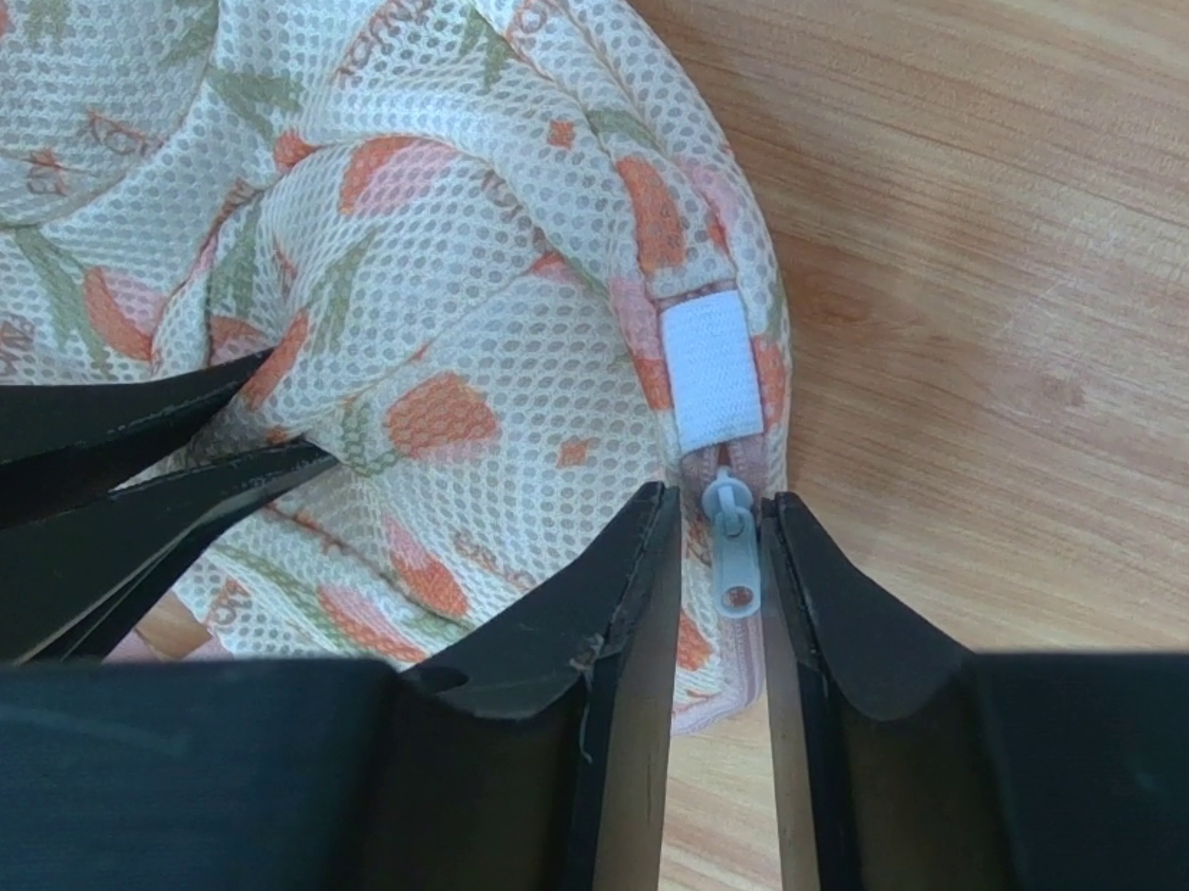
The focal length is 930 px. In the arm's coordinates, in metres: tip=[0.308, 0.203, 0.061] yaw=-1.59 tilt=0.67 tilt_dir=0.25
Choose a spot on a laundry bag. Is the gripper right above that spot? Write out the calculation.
Laundry bag: pixel (232, 122)
Going straight down, the gripper lands at: (720, 506)
Error right in the image ≈ -0.106 m
Error up in the image ≈ 0.065 m
Image right, in the arm's axes = (cos(yaw), sin(yaw)) = (cos(-1.59), sin(-1.59)) = (-0.019, -1.000)
Image up, in the arm's axes = (-sin(yaw), cos(yaw)) = (1.000, -0.019)
Move = error right × image right + error up × image up = -0.106 × (-0.019, -1.000) + 0.065 × (1.000, -0.019) = (0.067, 0.105) m
Goal = tip + move = (0.308, 0.203) + (0.067, 0.105) = (0.375, 0.308) m
Distance to move = √(0.067² + 0.105²) = 0.125 m
Lined up (within 0.02 m)? 0.125 ≥ 0.02, so no
